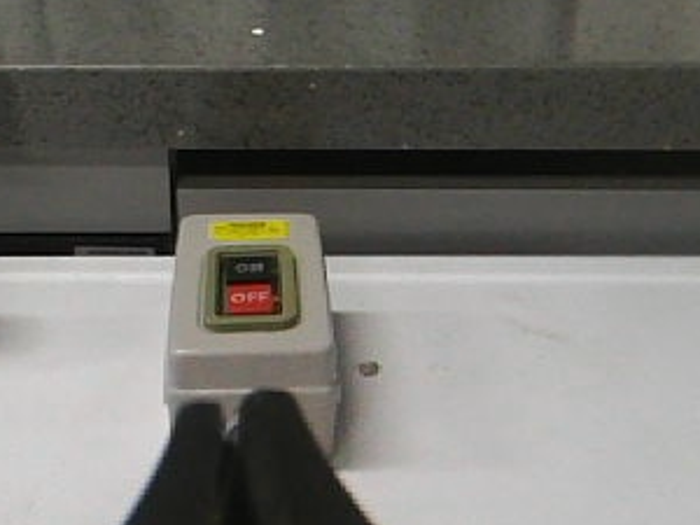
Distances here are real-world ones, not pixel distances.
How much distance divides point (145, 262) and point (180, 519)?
447 mm

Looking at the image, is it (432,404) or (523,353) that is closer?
(432,404)

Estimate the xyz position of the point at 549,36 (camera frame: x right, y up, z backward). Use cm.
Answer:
(9.0, 10.3, -53.0)

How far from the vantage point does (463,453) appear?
0.416 m

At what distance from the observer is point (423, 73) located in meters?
0.489

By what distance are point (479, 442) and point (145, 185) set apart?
0.197 metres

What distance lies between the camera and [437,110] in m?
0.497

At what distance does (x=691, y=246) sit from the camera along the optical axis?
1.810 ft

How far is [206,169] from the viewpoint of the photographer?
1.713 ft

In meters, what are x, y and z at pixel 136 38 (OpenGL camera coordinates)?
(-0.098, 0.103, -0.518)

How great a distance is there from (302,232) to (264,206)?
8.6cm

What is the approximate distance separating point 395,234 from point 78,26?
181mm

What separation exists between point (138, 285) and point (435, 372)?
140 millimetres

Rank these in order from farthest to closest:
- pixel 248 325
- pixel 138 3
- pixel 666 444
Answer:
pixel 138 3 → pixel 666 444 → pixel 248 325

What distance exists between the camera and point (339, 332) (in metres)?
0.481

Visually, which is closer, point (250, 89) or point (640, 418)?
point (640, 418)

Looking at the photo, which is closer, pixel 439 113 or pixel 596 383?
pixel 596 383

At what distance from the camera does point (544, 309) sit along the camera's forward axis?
50.4cm

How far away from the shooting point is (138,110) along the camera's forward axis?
0.490 metres

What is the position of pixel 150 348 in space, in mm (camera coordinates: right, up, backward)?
(-81, -35, -467)

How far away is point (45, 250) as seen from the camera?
1.757ft

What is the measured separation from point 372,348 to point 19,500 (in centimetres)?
15.5

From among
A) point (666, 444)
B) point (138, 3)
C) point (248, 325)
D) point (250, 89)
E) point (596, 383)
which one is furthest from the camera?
point (138, 3)
